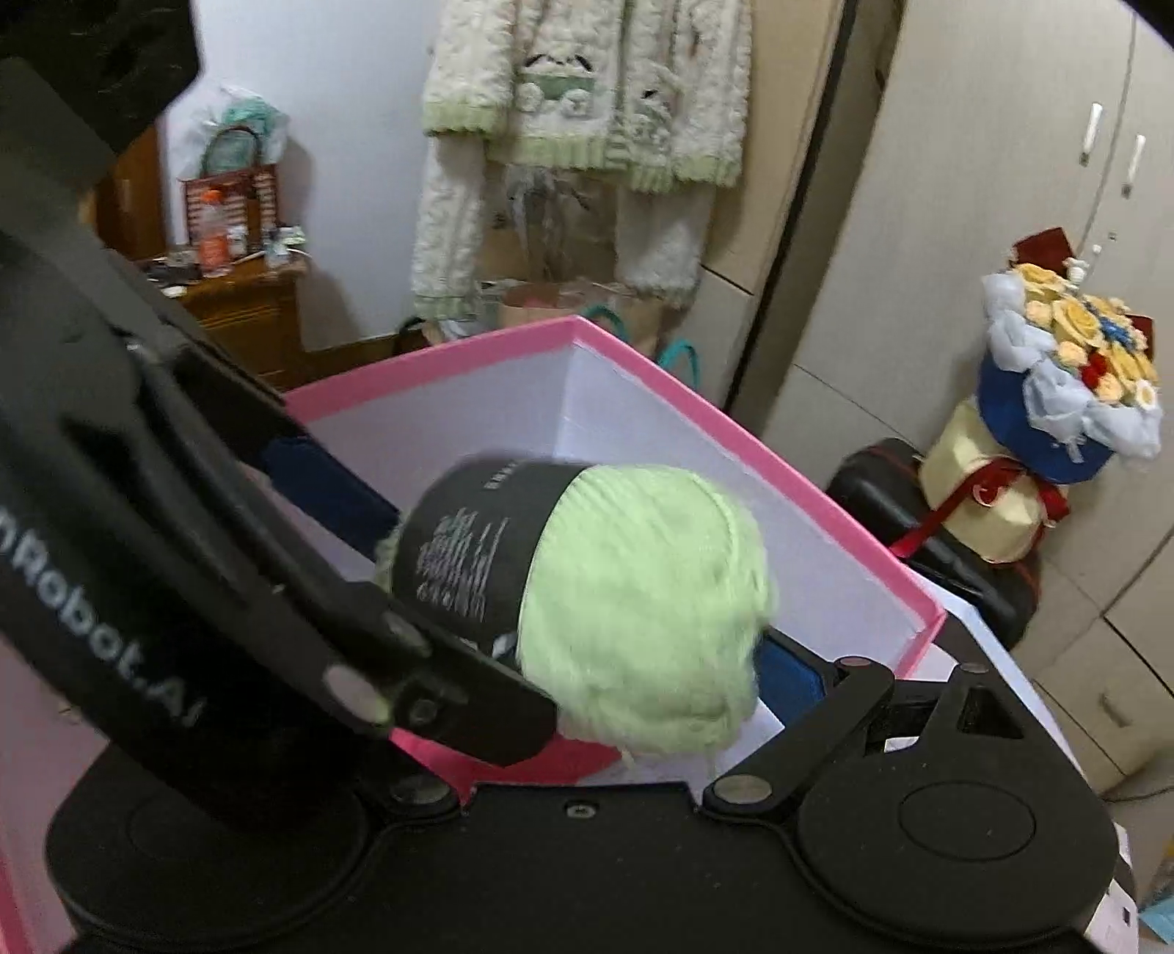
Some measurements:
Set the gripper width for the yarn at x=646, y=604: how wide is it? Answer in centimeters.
5.0
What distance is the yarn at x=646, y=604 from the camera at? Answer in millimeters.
108
